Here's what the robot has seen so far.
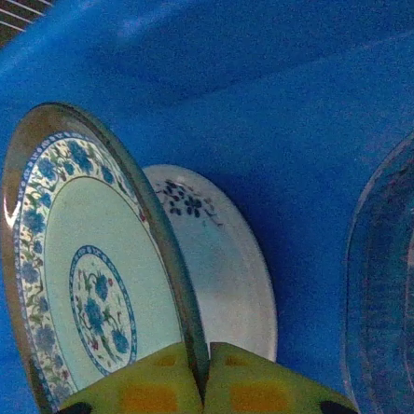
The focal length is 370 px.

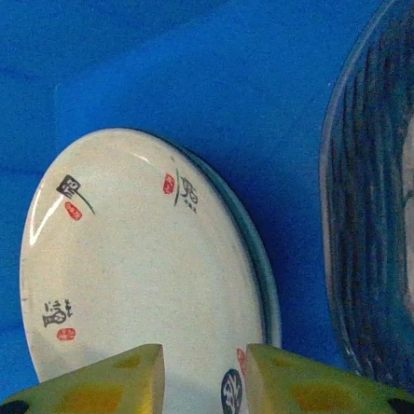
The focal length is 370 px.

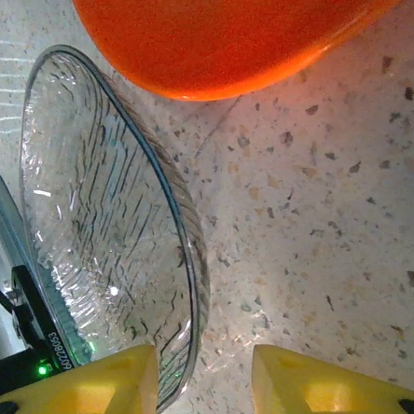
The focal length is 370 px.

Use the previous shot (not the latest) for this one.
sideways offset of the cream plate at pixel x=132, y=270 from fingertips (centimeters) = left: 3
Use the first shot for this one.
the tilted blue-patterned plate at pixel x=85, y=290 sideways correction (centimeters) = left: 5
